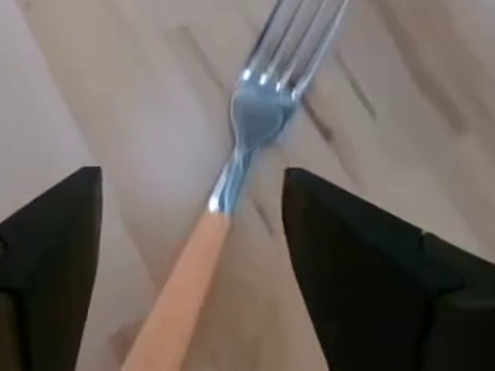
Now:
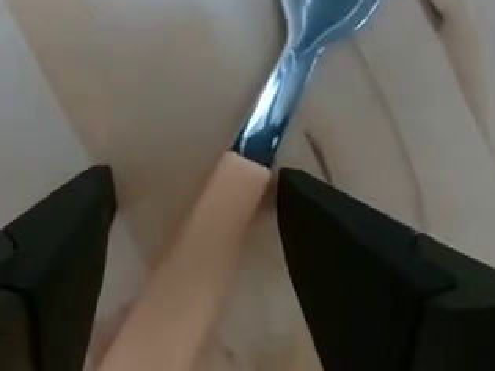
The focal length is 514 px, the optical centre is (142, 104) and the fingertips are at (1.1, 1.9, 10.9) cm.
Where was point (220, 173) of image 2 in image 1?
[202, 220]
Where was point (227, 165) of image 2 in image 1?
[206, 215]
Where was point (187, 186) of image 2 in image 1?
[179, 237]
